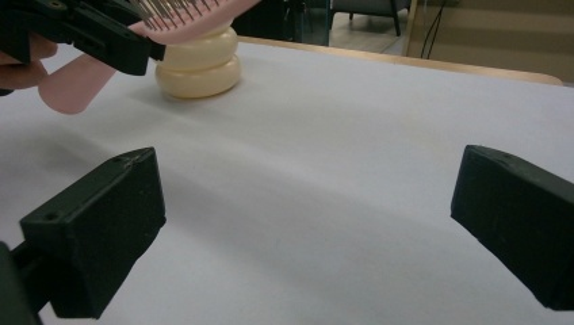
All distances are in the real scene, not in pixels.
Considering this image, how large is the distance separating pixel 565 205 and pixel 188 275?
0.519 feet

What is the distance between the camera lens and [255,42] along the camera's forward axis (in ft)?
1.937

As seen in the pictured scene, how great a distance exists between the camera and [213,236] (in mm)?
181

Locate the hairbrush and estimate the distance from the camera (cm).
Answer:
[183,20], 14.7 cm

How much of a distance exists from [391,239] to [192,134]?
0.648 feet

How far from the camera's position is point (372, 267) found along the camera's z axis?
15.7cm

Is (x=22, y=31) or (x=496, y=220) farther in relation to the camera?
(x=22, y=31)

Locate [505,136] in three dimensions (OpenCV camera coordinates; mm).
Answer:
(187, -23, 249)

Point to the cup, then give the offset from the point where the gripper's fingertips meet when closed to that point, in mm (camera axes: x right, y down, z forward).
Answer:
(199, 64), offset (-102, -115, 202)

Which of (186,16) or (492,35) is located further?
(492,35)

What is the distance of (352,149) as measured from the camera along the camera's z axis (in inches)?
9.68

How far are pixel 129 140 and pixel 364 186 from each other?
0.717ft

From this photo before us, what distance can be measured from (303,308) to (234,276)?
4.1 cm

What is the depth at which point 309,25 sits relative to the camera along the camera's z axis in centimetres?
183.3

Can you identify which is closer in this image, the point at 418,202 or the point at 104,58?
the point at 104,58

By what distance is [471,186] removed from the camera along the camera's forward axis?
3.41 inches

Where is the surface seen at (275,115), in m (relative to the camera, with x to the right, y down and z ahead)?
(-0.011, -0.048, 0.300)

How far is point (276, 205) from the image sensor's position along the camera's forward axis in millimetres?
198

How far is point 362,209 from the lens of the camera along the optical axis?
0.191 metres
